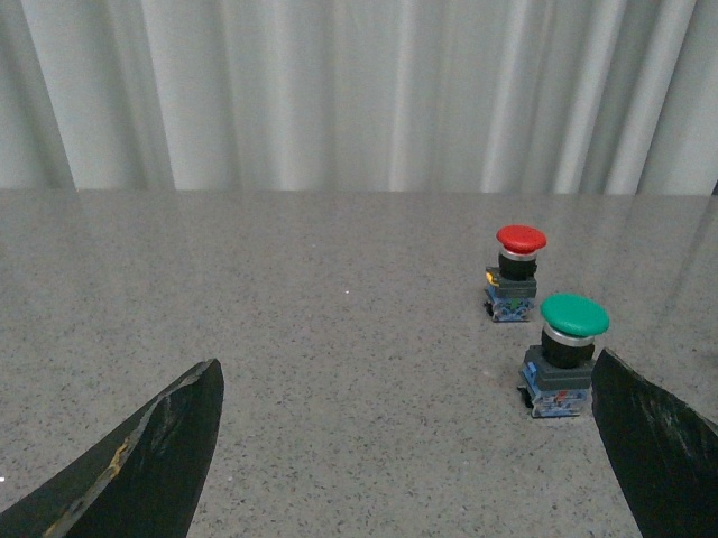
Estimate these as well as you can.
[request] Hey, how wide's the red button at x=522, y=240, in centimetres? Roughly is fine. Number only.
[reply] 4
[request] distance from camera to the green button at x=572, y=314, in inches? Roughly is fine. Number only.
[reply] 10
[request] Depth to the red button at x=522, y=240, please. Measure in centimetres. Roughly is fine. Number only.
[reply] 35
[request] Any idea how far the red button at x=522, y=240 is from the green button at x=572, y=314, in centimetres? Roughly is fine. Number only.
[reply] 10
